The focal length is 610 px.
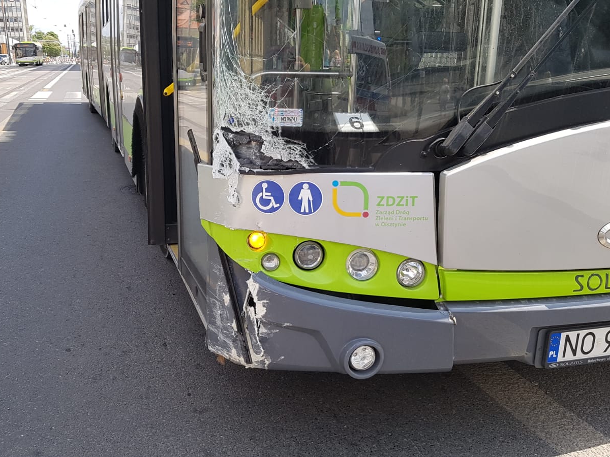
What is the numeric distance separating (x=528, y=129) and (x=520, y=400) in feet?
4.90

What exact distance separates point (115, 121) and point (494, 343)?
23.4 feet

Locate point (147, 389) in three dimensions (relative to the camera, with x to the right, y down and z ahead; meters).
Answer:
(-0.83, 0.85, 3.18)

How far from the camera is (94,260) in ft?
16.9

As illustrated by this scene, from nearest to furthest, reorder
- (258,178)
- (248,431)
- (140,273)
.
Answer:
1. (258,178)
2. (248,431)
3. (140,273)

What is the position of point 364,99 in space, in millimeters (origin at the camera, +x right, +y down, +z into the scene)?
(224, -491, 2334)

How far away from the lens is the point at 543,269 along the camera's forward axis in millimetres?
2613

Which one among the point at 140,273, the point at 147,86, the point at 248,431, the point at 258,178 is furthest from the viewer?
the point at 140,273

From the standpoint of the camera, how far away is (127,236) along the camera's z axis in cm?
587

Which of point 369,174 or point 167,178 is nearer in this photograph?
point 369,174

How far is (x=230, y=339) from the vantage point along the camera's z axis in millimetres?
2602

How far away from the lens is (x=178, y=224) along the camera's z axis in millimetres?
3586

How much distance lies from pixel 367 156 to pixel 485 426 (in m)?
1.50

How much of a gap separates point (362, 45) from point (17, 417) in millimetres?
2338

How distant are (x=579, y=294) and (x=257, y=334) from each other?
1.39 m

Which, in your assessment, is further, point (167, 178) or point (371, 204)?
point (167, 178)

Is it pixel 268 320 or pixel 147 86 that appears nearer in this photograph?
pixel 268 320

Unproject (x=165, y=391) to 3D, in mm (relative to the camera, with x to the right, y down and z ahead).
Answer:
(-730, 851, 3170)

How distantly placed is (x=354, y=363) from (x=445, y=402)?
90 centimetres

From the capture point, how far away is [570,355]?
8.83 feet

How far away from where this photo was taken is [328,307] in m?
2.41

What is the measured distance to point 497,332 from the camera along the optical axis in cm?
258

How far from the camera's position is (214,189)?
2.44 meters
